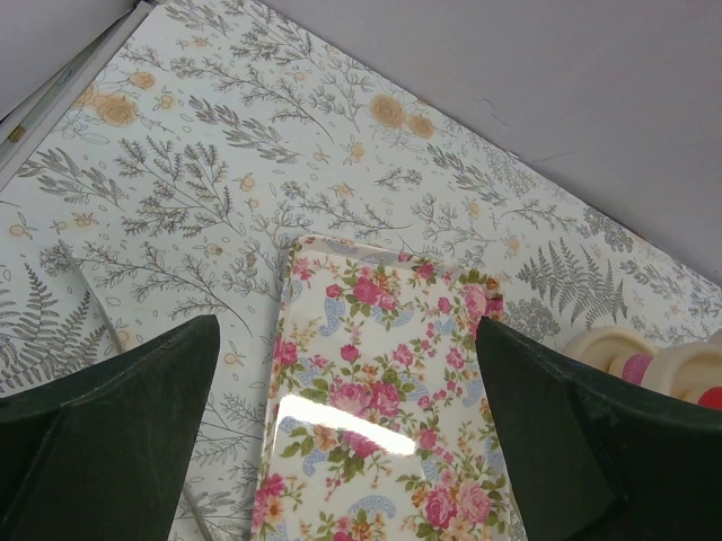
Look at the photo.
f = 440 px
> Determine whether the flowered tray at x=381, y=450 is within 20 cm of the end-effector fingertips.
no
